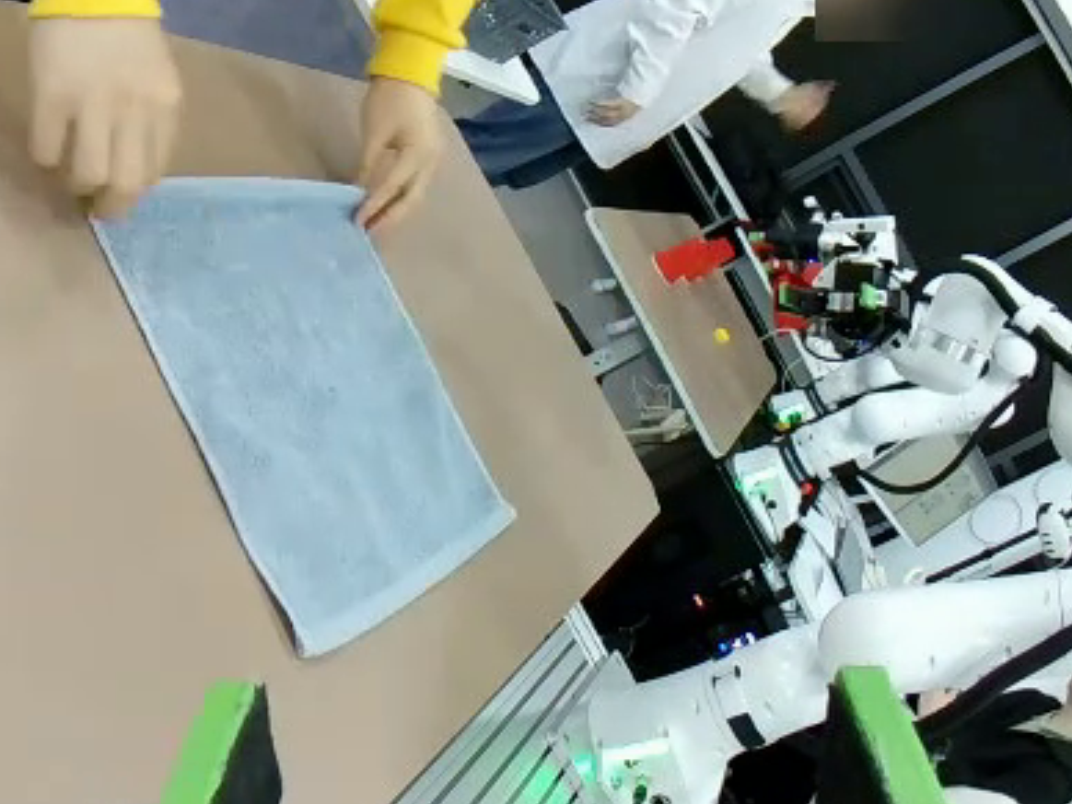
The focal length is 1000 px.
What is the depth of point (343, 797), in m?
0.536
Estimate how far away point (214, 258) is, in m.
0.666
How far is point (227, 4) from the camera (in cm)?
252.5
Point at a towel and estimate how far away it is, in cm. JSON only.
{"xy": [352, 482], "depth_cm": 69.0}
